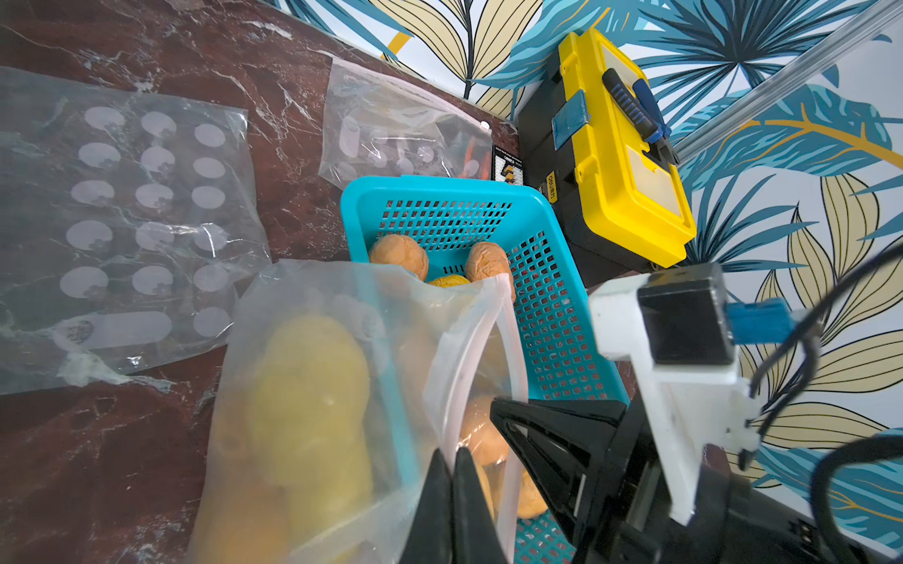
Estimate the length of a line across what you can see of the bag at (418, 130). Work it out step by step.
Actual size ≈ 25.3 cm
Edges: (323, 122), (490, 136)
Size in the image = sqrt((490 - 323)^2 + (136 - 122)^2) = 168 px
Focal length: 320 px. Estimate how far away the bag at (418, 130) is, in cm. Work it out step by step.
Distance = focal length * actual size / size in the image = 320 * 25.3 / 168 = 48.2 cm
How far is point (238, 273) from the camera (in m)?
0.298
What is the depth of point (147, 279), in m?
0.264
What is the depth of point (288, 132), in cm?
37.7
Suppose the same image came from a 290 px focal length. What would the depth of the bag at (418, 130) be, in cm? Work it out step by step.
Distance = focal length * actual size / size in the image = 290 * 25.3 / 168 = 43.7 cm
